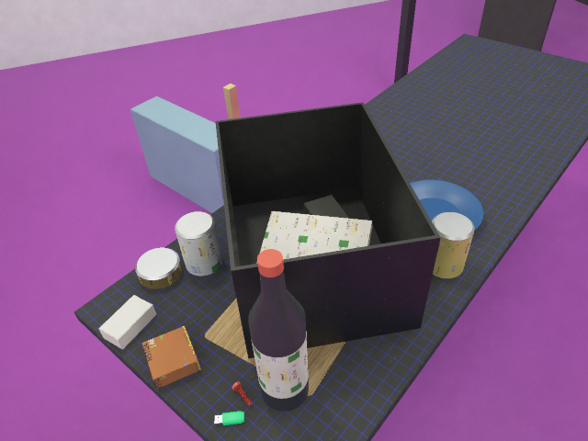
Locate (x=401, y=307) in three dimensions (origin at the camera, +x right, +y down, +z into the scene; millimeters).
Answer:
(174, 141, 791)

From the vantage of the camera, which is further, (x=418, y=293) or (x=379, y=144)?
(x=379, y=144)

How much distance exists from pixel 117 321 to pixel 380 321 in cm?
45.2

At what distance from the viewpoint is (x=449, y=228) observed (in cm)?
86.5

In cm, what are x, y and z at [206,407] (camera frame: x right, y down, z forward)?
(-13.6, 29.0, 75.5)

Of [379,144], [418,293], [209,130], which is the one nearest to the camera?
[418,293]

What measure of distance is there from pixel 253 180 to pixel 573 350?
1.242 metres

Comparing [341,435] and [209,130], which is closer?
[341,435]

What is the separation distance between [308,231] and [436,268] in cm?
25.1

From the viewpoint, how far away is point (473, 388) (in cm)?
150.9

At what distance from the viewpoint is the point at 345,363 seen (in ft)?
2.625

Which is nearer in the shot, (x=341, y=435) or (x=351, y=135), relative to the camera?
(x=341, y=435)

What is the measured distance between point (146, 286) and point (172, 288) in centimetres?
4.8

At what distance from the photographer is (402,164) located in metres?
1.193

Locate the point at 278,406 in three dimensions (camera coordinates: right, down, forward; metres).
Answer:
(-0.023, 0.281, 0.735)

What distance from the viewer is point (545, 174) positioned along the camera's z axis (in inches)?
44.94

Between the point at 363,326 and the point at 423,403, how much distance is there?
0.819 m

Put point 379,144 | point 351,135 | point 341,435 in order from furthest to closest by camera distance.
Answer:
point 351,135 → point 379,144 → point 341,435

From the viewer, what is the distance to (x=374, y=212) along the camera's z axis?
100.7 centimetres

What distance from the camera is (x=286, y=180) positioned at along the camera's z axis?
1.078 metres

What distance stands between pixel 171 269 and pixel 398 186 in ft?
1.467

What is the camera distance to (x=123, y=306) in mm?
868

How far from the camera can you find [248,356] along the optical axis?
2.653 ft
